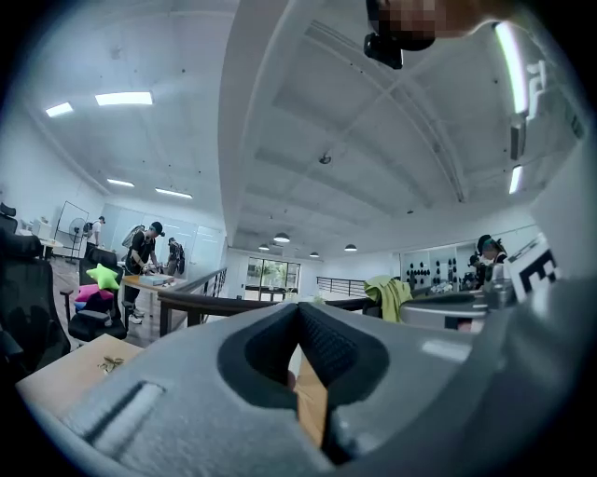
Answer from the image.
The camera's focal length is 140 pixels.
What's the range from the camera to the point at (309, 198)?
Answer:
That's 466 cm.
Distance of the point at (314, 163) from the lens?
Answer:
The camera is 323 cm from the point at (314, 163).
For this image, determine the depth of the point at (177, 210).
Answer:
Somewhere near 414 cm.
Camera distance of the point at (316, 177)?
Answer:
About 372 cm.
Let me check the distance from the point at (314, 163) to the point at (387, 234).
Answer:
I'd say 448 cm.
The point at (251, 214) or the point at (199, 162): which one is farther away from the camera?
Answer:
The point at (251, 214) is deeper.
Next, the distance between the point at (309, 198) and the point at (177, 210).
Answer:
Roughly 479 cm.
